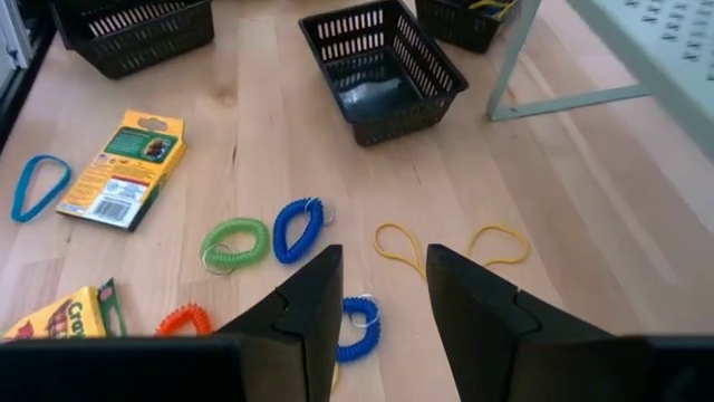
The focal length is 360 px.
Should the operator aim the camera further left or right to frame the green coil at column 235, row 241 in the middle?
Left.
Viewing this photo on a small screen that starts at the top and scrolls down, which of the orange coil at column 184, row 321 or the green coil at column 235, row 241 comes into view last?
The orange coil.
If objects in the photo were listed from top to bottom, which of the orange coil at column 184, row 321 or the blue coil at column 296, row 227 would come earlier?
The blue coil.
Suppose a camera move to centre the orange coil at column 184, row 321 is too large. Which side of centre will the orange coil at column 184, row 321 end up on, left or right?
Right.
